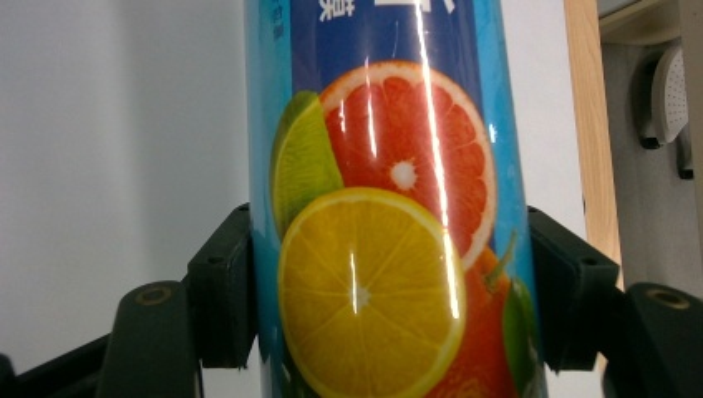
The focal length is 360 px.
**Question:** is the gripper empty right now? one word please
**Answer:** no

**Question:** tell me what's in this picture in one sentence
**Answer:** a black gripper is holding a shiny blue container printed with citrus fruit, over a pale surface with a wooden edge to the right.

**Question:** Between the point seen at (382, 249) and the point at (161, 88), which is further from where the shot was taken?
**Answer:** point at (161, 88)

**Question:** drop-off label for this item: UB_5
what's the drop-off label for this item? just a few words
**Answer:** it's UB_5

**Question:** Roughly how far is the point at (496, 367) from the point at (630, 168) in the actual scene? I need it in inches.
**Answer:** 70

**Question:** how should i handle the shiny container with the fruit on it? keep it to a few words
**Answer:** grip its sides gently, don't squeeze

